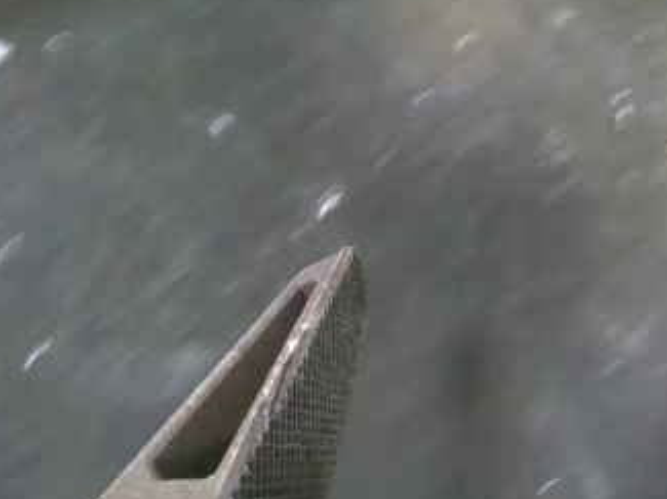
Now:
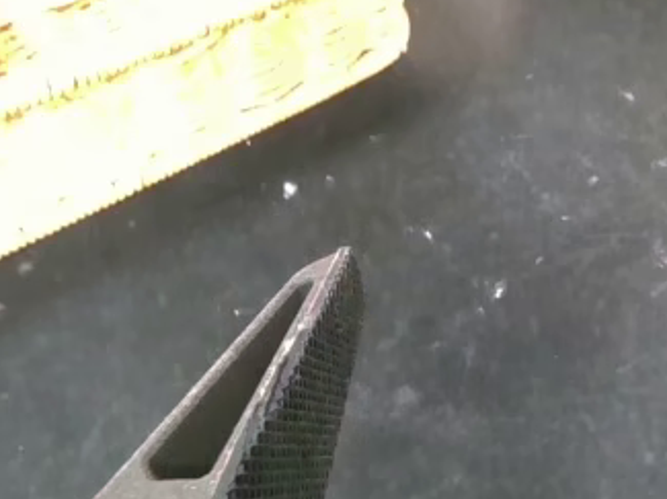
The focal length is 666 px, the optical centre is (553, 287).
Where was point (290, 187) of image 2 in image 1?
out of view
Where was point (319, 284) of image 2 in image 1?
on the gripper
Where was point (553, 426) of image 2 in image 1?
[406, 385]
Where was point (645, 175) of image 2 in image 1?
[539, 34]
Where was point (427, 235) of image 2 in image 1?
[220, 124]
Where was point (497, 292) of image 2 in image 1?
[326, 204]
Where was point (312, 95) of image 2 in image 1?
out of view
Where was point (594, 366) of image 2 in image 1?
[464, 301]
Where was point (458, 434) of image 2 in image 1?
hidden
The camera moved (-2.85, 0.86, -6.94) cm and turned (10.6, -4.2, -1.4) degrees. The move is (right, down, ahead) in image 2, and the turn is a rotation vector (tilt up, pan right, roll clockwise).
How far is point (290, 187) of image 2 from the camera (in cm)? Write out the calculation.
Match in image 1: out of view, so can't triangulate
Depth ~ 26.0 cm
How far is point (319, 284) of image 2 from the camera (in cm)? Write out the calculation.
Match in image 1: it moves with the camera, so can't triangulate
Depth ~ 10.7 cm
